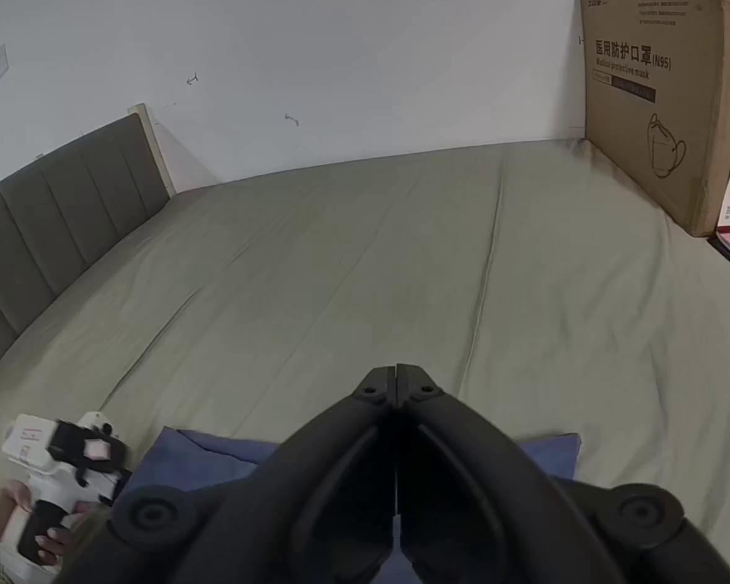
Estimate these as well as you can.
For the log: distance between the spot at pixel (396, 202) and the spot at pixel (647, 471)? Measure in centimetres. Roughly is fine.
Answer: Approximately 66 cm.
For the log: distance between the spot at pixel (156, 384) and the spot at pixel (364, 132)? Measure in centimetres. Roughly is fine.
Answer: Approximately 89 cm.
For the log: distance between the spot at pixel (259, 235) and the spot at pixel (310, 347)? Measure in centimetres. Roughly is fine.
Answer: Approximately 39 cm.
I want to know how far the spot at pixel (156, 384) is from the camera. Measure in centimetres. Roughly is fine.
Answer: Approximately 45 cm.
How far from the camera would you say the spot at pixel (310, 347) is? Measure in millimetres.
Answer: Approximately 462 mm.
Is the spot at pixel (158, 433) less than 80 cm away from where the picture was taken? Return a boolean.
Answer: True
